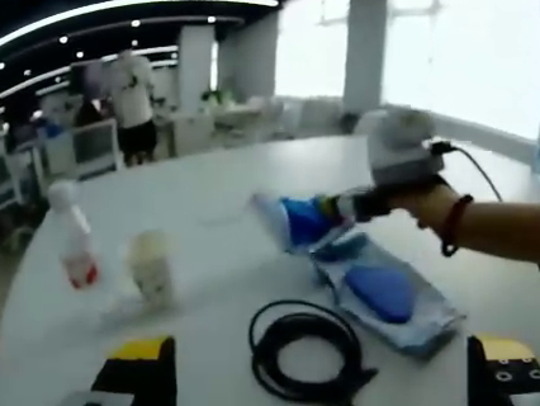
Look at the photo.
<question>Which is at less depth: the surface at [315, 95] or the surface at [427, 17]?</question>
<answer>The surface at [427, 17].</answer>
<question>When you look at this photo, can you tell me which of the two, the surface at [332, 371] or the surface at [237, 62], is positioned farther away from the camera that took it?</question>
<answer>The surface at [237, 62].</answer>
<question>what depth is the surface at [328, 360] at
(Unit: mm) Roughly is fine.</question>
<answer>226 mm.</answer>
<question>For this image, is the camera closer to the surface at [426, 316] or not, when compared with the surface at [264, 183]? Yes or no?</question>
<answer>Yes.</answer>
